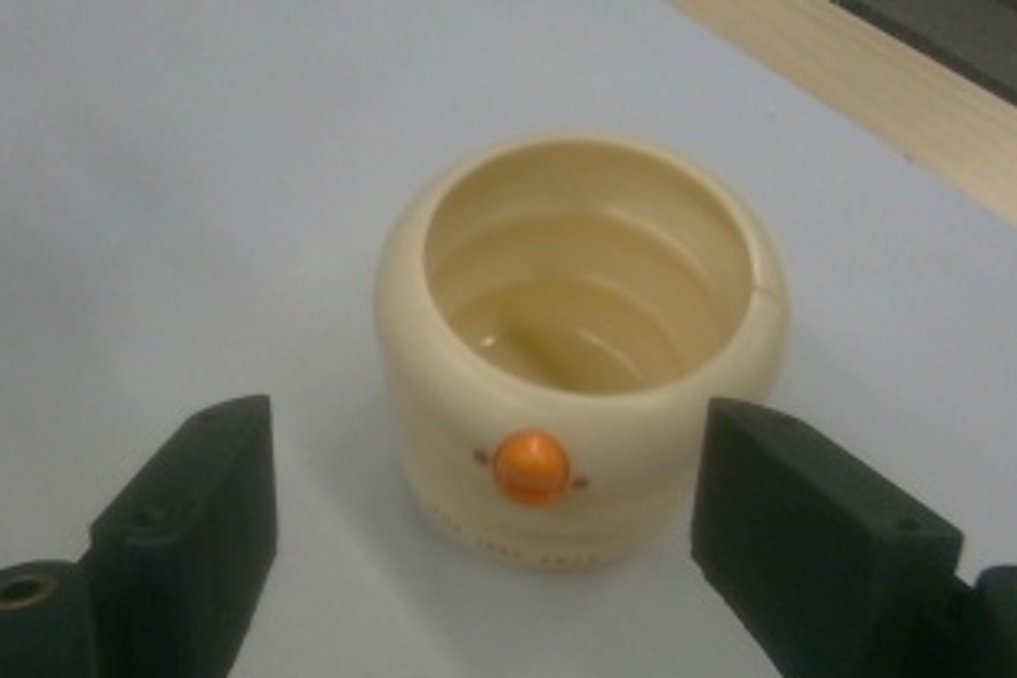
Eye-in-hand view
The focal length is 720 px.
> What would you say the width of the orange button at column 531, row 459 is?
1.6 cm
> Estimate the camera's range to the orange button at column 531, row 459.
15.9 cm
